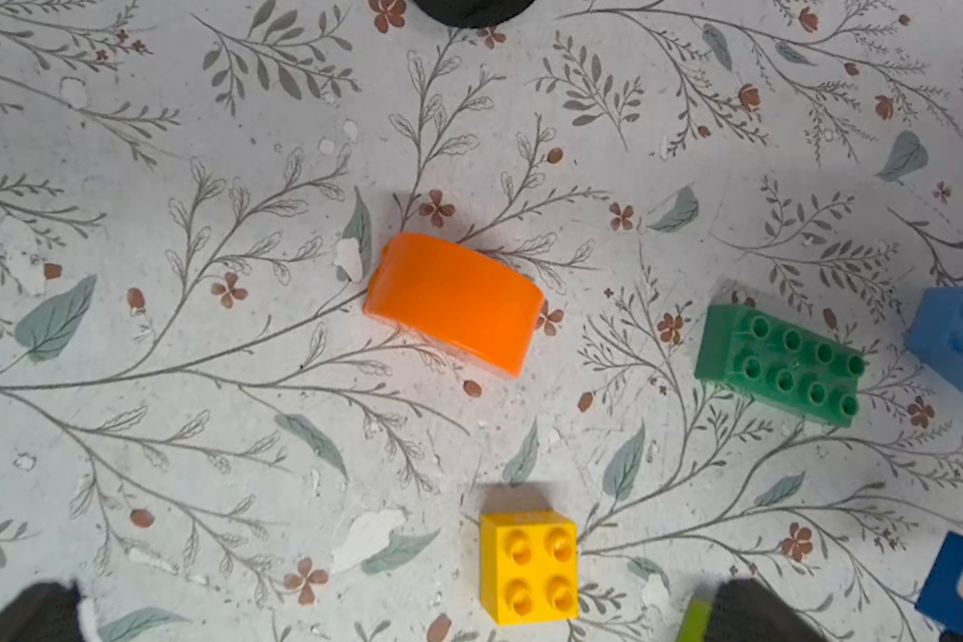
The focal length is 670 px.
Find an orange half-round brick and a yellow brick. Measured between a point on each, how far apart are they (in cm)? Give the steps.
Orange half-round brick: at (455, 300), depth ≈ 23.3 cm
Yellow brick: at (526, 567), depth ≈ 24.5 cm
Offset in the image plane ≈ 9.6 cm
Depth offset = 24.5 - 23.3 = 1.2 cm
Total distance = sqrt(offset in the image plane^2 + depth offset^2) = sqrt(9.6^2 + 1.2^2) = 9.7 cm
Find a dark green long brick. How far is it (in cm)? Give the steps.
Pixel: (779, 363)
Edges: (701, 335), (859, 390)
Apparent size = sqrt((859 - 701)^2 + (390 - 335)^2) = 167 px
Actual size ≈ 7.0 cm
Depth = focal length * actual size / apparent size = 670 * 7.0 / 167 = 28.1 cm
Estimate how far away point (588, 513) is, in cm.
27.2
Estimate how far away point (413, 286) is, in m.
0.238
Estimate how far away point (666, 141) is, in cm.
29.9
